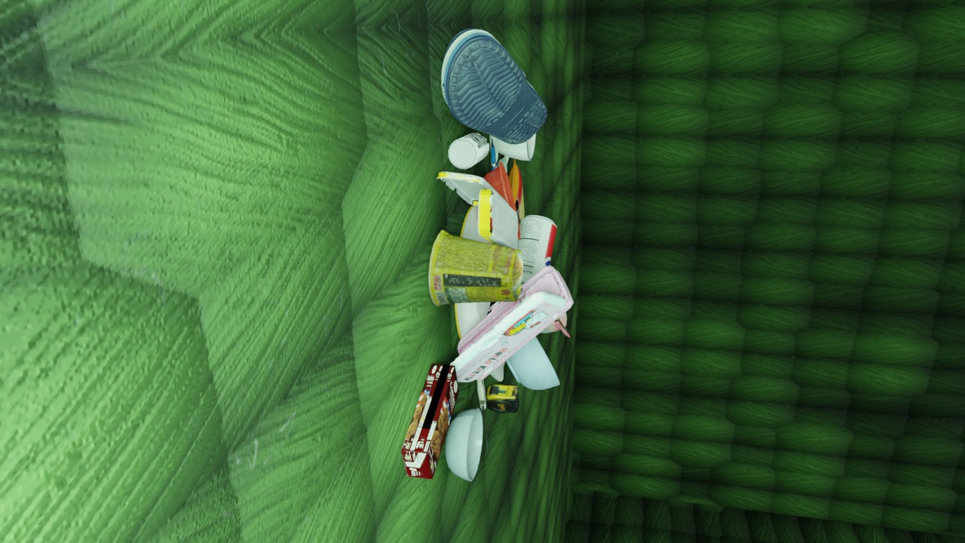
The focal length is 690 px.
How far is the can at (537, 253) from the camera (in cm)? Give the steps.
Opposite edges: (532, 214), (525, 283)
Physical size ≈ 12.8 cm
Size in pixels = √((532 - 525)² + (283 - 214)²) = 69 px
Depth = focal length × physical size / size in pixels = 690 × 12.8 / 69 = 128.0 cm
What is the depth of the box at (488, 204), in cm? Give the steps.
Opposite edges: (438, 174), (518, 247)
Physical size ≈ 15.0 cm
Size in pixels = √((518 - 438)² + (247 - 174)²) = 108 px
Depth = focal length × physical size / size in pixels = 690 × 15.0 / 108 = 95.8 cm
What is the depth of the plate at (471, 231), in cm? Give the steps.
Opposite edges: (476, 202), (460, 337)
Physical size ≈ 21.9 cm
Size in pixels = √((476 - 460)² + (337 - 202)²) = 136 px
Depth = focal length × physical size / size in pixels = 690 × 21.9 / 136 = 111.1 cm
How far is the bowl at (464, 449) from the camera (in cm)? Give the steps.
Opposite edges: (476, 408), (466, 481)
Physical size ≈ 10.9 cm
Size in pixels = √((476 - 466)² + (481 - 408)²) = 74 px
Depth = focal length × physical size / size in pixels = 690 × 10.9 / 74 = 101.6 cm
